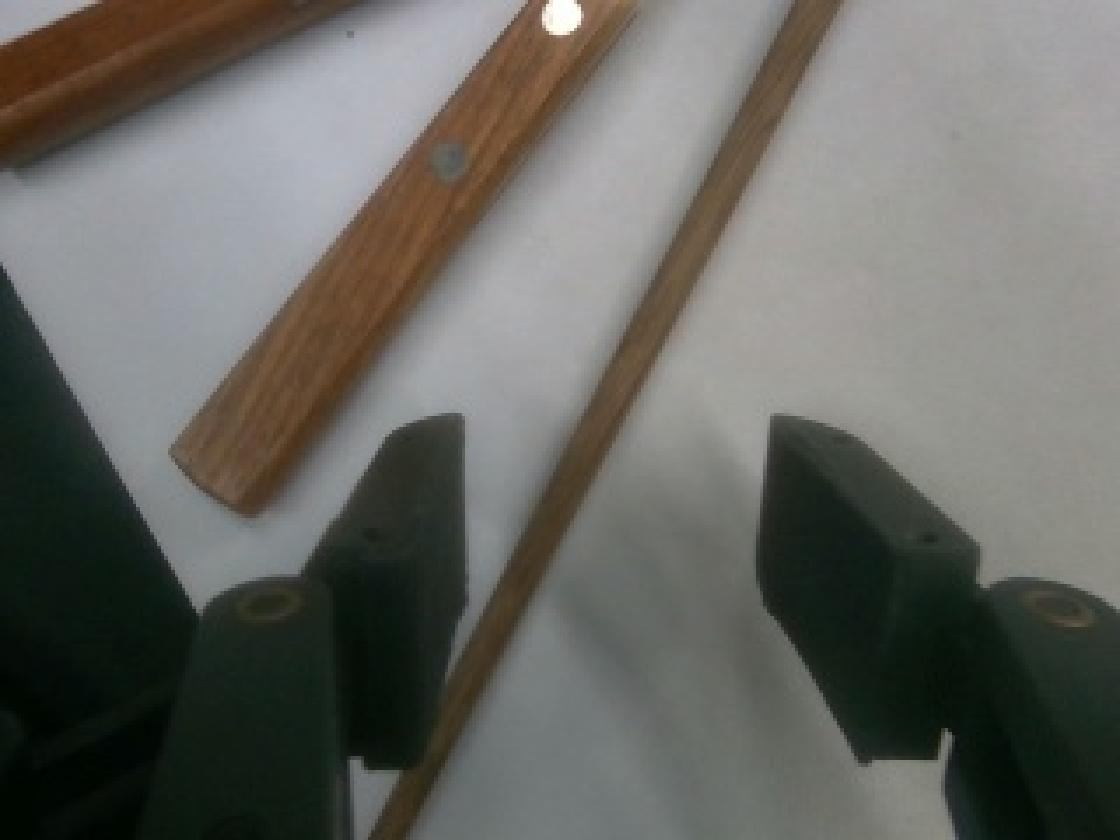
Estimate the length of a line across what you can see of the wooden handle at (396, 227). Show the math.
True size ~ 1.4 cm
Endpoints: (364, 203), (441, 262)
Size in the image = sqrt((441 - 364)**2 + (262 - 203)**2) = 97 px
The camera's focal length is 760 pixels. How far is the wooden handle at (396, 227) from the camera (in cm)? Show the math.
Distance from the camera = focal length * true size / size in the image = 760 * 1.4 / 97 = 11.0 cm
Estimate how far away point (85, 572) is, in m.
0.134
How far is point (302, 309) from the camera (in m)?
0.113
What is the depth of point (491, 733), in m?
0.120
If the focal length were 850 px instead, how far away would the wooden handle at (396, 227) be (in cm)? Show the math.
Distance from the camera = focal length * true size / size in the image = 850 * 1.4 / 97 = 12.3 cm
